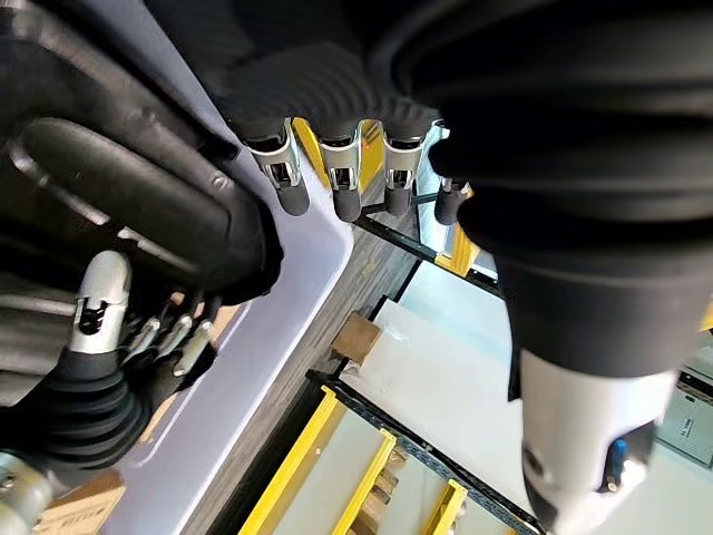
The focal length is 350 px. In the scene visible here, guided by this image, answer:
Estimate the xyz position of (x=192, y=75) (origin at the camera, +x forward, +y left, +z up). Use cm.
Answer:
(22.6, 11.1, 13.7)

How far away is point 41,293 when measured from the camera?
0.685 ft

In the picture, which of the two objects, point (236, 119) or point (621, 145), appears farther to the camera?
point (236, 119)

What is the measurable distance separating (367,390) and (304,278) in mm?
1276

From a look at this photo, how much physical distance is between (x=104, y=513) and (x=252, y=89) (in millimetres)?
431

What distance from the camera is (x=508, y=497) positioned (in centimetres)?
136.6

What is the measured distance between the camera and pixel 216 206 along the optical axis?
278 millimetres

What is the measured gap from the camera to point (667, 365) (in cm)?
5.4

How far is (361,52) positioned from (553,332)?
60mm

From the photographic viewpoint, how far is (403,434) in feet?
4.738

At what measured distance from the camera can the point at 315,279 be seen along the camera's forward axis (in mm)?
479

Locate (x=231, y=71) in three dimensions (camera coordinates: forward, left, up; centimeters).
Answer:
(7.5, 2.9, 4.6)

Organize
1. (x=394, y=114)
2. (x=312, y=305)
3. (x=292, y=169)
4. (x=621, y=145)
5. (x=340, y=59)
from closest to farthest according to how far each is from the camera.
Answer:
1. (x=621, y=145)
2. (x=340, y=59)
3. (x=394, y=114)
4. (x=292, y=169)
5. (x=312, y=305)

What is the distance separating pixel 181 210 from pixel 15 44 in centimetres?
11.5

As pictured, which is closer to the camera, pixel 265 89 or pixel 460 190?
pixel 265 89

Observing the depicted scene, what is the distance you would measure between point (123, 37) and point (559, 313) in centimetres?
26.3

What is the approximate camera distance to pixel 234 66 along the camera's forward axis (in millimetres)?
73

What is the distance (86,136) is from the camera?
20.0 cm

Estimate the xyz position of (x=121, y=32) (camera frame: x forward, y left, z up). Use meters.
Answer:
(0.195, 0.136, 0.143)

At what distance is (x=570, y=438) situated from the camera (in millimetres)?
66

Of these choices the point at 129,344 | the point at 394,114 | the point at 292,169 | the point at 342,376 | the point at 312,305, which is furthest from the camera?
the point at 342,376

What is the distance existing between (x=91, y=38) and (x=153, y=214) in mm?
101

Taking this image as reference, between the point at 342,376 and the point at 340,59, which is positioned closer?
the point at 340,59
